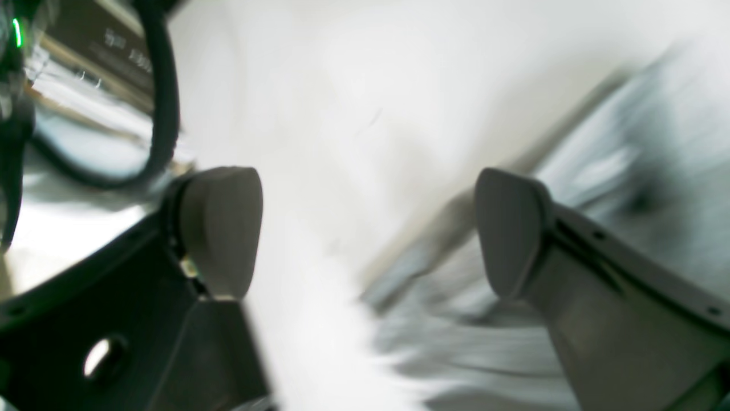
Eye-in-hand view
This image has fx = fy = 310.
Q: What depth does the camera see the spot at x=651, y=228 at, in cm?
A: 20.2
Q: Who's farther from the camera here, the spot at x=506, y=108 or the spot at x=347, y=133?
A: spot at x=347, y=133
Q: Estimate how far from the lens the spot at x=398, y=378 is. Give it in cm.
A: 23.0
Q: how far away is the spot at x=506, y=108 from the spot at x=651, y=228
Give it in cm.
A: 13.3
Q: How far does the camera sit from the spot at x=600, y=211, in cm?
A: 21.5
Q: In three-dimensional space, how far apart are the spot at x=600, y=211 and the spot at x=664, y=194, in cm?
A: 3.9
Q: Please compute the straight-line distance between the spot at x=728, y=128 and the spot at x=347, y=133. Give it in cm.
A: 28.3
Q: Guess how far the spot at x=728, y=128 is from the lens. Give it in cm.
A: 20.3
